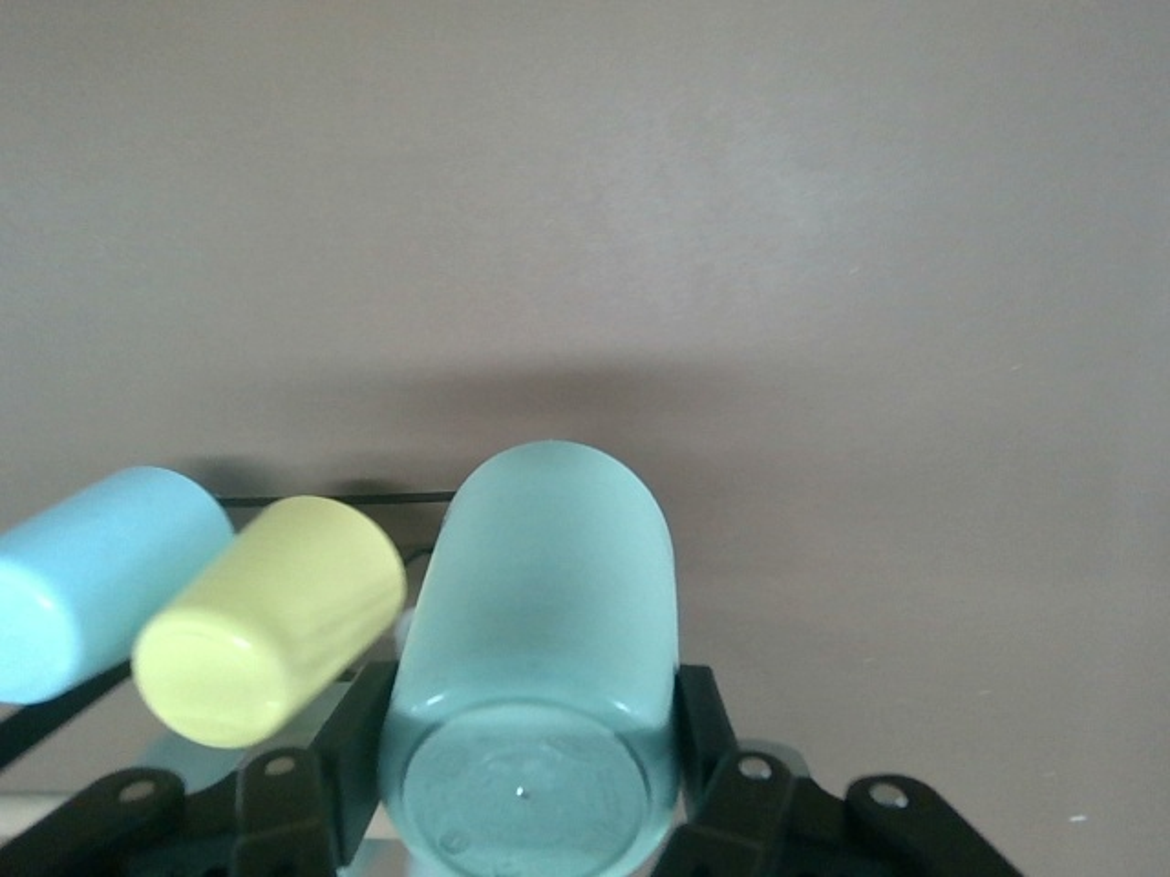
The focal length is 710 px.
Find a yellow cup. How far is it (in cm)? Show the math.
Position in the image: (306, 585)
Endpoints: (212, 563), (328, 682)
Apparent span = sqrt((328 - 212)^2 + (682 - 563)^2) = 166 px
Actual span ≈ 6.1 cm
Distance from the camera = focal length * actual span / apparent span = 710 * 6.1 / 166 = 26.1 cm
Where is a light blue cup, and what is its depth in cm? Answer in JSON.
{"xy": [531, 766], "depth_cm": 12.2}
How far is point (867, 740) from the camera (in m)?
0.41
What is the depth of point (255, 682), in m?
0.24
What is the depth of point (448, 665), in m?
0.13
